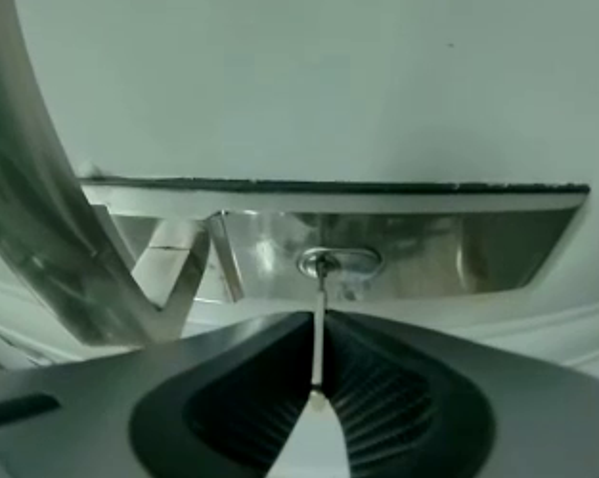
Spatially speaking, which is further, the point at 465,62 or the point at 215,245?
the point at 215,245

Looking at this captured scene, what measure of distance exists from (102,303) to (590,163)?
0.719 feet

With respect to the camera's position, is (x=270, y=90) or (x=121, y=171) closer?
(x=270, y=90)

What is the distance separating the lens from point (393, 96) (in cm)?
8.8

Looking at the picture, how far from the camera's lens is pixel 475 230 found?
0.119 metres

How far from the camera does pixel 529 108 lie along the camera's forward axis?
8.4 centimetres

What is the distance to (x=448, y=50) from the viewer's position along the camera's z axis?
0.074 meters

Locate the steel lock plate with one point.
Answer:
(475, 247)

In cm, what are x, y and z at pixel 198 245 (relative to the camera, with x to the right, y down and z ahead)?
(-4.6, 0.4, 13.0)

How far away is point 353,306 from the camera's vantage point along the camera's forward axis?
6.51 inches

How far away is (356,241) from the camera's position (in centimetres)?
12.7

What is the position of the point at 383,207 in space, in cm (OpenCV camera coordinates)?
(3.4, -1.2, 11.4)

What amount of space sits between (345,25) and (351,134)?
39 millimetres

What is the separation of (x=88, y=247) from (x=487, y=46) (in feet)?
0.499

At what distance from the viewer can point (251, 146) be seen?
0.353 feet

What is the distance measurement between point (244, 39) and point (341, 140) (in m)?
0.050

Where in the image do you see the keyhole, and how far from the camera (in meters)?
[335,262], 0.136 meters

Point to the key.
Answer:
(318, 329)

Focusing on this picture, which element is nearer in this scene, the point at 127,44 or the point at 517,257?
the point at 127,44

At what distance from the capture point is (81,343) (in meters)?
0.097
